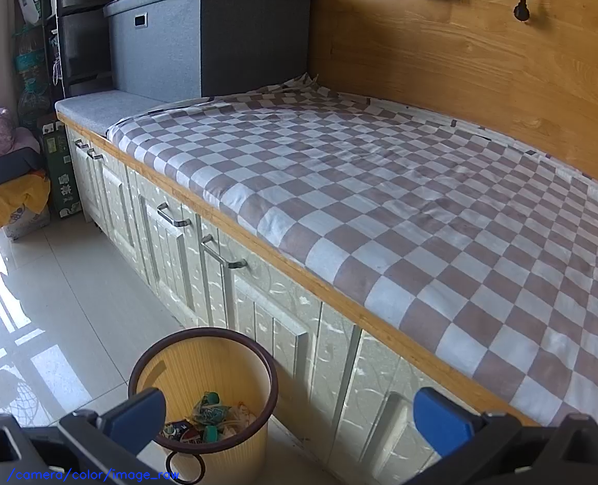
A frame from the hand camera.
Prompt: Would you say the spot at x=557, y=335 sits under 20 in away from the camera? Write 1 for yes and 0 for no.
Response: 1

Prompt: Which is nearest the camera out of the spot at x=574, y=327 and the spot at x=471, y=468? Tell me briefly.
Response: The spot at x=471, y=468 sits closer.

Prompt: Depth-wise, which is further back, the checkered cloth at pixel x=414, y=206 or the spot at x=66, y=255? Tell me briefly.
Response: Probably the spot at x=66, y=255.

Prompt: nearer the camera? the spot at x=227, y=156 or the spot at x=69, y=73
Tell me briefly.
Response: Should be the spot at x=227, y=156.

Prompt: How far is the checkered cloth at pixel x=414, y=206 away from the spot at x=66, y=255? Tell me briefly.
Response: Roughly 52.3 in.

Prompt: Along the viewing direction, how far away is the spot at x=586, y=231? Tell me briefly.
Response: That's 19.0 in.

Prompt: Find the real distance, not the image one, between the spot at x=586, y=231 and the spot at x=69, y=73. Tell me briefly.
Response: approx 65.3 in

